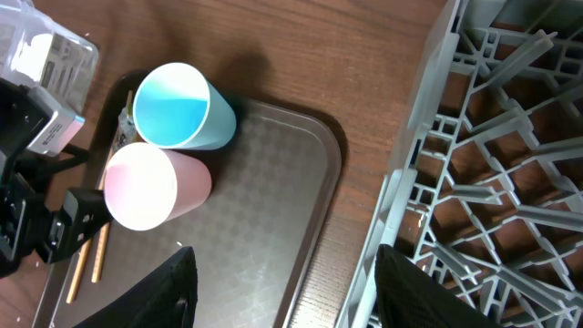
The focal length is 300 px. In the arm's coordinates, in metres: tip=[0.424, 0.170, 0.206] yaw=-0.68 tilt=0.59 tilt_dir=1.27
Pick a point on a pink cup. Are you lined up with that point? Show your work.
Pink cup: at (158, 183)
Spot straight below the gripper: (340, 221)
Gap right in the picture ≈ -0.156 m
Gap up in the picture ≈ 0.035 m
Picture right, in the arm's axes = (cos(yaw), sin(yaw)) = (cos(-0.68), sin(-0.68)) = (0.778, -0.629)
Picture up, in the arm's axes = (-sin(yaw), cos(yaw)) = (0.629, 0.778)
Move = gap right × picture right + gap up × picture up = -0.156 × (0.778, -0.629) + 0.035 × (0.629, 0.778) = (-0.099, 0.125) m
New position = tip + move = (0.424, 0.170) + (-0.099, 0.125) = (0.325, 0.295) m
Length of the move = √((-0.099)² + 0.125²) = 0.159 m
Lined up (within 0.02 m)? 0.159 ≥ 0.02, so no
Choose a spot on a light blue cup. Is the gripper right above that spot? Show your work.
Light blue cup: at (185, 119)
Spot straight below the gripper: (340, 221)
Gap right in the picture ≈ -0.151 m
Gap up in the picture ≈ 0.101 m
Picture right, in the arm's axes = (cos(yaw), sin(yaw)) = (cos(-0.68), sin(-0.68)) = (0.778, -0.629)
Picture up, in the arm's axes = (-sin(yaw), cos(yaw)) = (0.629, 0.778)
Move = gap right × picture right + gap up × picture up = -0.151 × (0.778, -0.629) + 0.101 × (0.629, 0.778) = (-0.054, 0.174) m
New position = tip + move = (0.424, 0.170) + (-0.054, 0.174) = (0.370, 0.344) m
Length of the move = √((-0.054)² + 0.174²) = 0.182 m
Lined up (within 0.02 m)? 0.182 ≥ 0.02, so no
